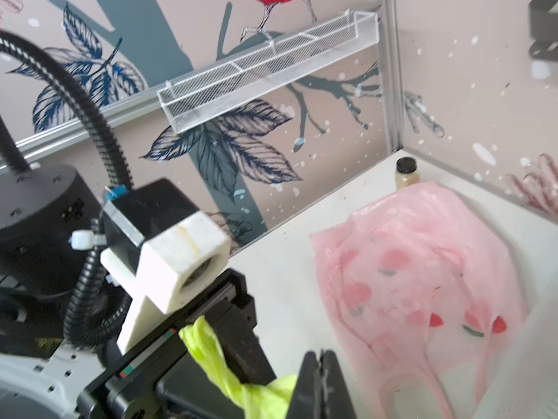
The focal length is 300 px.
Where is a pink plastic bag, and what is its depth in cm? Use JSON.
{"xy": [422, 299], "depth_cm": 52.0}
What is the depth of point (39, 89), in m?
0.484
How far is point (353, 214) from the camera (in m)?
0.659
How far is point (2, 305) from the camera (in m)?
0.207
